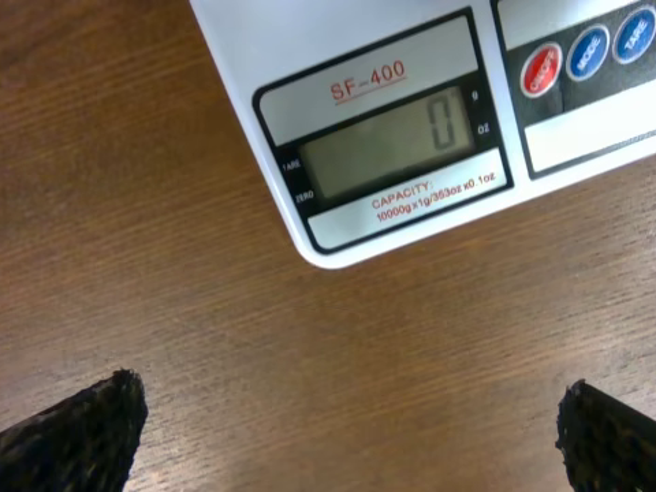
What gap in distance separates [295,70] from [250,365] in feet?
0.36

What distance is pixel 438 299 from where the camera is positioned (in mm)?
166

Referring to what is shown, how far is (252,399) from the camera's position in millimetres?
179

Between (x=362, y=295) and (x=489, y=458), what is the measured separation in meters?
0.09

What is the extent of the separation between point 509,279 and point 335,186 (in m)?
0.08

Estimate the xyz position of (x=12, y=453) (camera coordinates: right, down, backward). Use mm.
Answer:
(-44, 29, -66)

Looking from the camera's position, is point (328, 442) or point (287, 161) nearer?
point (287, 161)

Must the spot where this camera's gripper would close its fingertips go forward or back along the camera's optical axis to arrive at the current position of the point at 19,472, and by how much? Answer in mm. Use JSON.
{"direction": "back", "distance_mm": 29}

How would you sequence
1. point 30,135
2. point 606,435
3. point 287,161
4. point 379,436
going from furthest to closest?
point 379,436 → point 30,135 → point 287,161 → point 606,435

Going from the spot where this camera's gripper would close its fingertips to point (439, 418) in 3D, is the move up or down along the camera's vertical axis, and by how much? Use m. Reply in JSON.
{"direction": "down", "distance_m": 0.037}

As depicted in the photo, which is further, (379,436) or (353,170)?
(379,436)

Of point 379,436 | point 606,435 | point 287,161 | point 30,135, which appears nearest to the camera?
point 606,435

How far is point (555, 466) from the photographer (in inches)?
7.09

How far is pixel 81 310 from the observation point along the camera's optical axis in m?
0.17

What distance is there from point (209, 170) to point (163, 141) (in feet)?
0.06

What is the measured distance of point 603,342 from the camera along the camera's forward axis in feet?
0.55

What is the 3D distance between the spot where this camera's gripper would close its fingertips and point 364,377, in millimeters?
82

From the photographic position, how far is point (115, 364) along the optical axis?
7.02 inches

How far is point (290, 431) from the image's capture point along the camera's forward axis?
18.2cm

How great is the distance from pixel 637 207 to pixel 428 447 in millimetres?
125

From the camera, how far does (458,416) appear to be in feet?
0.58

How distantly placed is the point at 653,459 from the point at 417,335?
0.349 feet

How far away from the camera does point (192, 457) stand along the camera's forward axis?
18.7cm

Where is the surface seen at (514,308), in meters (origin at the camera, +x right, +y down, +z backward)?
(0.072, 0.024, -0.165)

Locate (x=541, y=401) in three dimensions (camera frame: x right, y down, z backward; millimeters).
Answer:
(87, 63, -174)

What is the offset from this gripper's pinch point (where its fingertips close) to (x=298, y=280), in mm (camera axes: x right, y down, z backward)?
(-17, -21, -72)

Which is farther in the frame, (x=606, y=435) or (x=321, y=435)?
(x=321, y=435)
